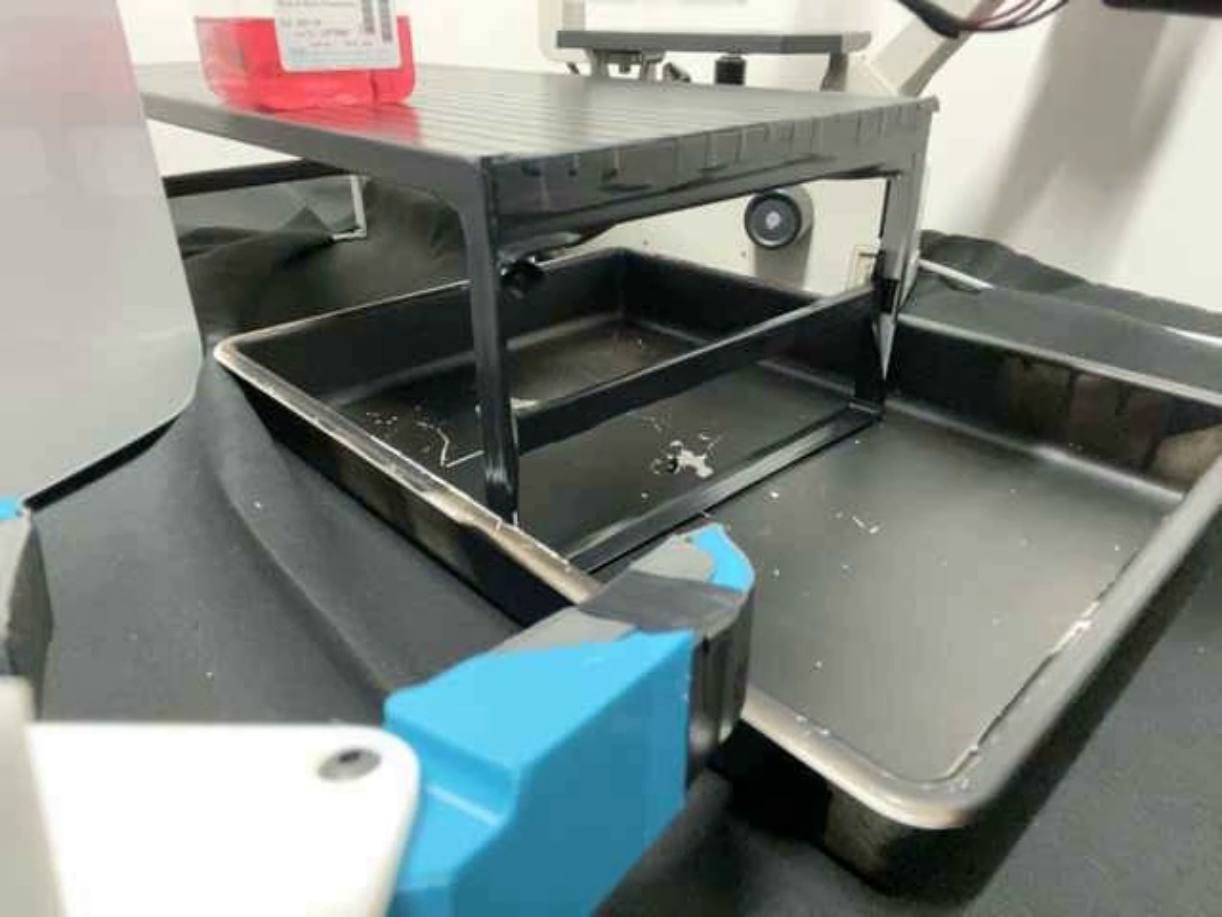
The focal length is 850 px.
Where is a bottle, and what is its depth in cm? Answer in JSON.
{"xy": [277, 56], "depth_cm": 32.1}
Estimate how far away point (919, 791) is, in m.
0.17
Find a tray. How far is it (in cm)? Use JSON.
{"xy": [957, 568], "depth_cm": 31.2}
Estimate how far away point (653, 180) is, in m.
0.26
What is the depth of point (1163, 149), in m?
0.54
